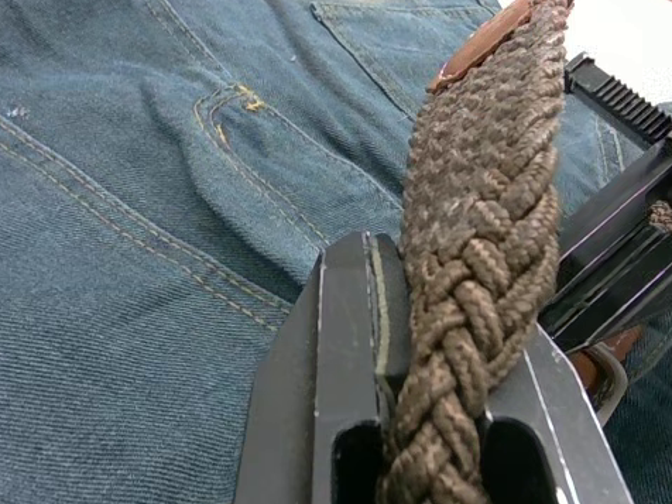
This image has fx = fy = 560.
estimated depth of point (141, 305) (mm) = 174
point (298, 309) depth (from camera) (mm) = 71
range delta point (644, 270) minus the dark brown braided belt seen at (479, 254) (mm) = 84
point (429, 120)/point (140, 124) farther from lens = point (140, 124)
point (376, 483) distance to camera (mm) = 60
